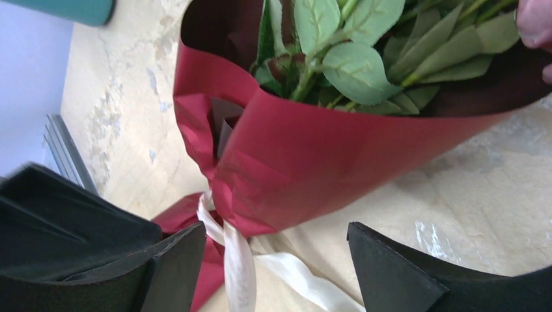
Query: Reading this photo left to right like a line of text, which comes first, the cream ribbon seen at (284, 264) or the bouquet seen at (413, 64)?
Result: The cream ribbon.
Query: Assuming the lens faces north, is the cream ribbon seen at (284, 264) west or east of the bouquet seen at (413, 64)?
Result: West.
